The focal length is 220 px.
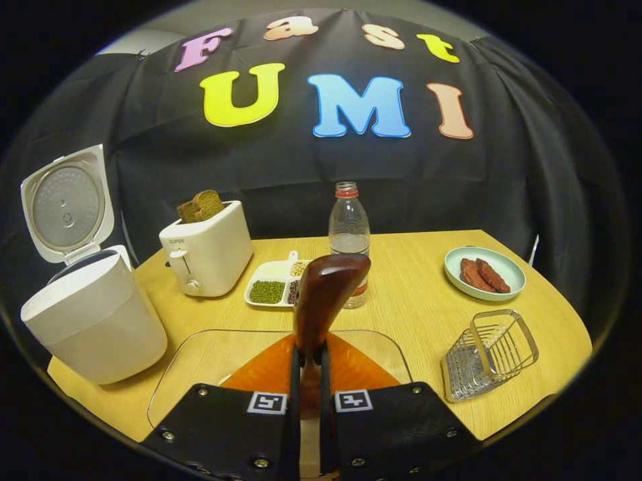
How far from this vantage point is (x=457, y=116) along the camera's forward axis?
562 mm

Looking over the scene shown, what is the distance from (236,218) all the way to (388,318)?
387mm

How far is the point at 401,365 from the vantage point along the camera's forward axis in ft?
0.732

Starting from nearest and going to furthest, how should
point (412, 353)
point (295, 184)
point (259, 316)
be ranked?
point (412, 353), point (259, 316), point (295, 184)

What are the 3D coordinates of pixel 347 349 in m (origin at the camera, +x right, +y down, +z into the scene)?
(0.016, 0.072, 0.110)

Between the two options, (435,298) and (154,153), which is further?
(154,153)

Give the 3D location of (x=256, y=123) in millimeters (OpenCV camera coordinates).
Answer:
(-211, -455, 604)

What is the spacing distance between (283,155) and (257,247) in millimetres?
354

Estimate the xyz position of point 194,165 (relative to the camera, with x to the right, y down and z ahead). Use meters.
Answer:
(-0.461, -0.319, 0.647)

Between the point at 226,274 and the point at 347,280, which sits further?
the point at 226,274

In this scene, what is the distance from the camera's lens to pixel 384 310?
0.335 metres

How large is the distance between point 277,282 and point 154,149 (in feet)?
2.571

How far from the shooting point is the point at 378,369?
0.087 metres

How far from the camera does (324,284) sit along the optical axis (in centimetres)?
8.4

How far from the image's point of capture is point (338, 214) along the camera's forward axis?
292 millimetres

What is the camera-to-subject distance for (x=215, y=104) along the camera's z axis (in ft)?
1.818

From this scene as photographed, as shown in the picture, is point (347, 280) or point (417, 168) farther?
point (417, 168)

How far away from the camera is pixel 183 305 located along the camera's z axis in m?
0.355

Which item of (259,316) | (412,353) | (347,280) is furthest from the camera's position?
(259,316)

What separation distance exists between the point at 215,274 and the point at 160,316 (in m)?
0.166

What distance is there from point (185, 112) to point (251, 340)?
2.863 ft

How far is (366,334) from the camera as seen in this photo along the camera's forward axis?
289 millimetres

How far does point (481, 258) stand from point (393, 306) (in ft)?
0.961
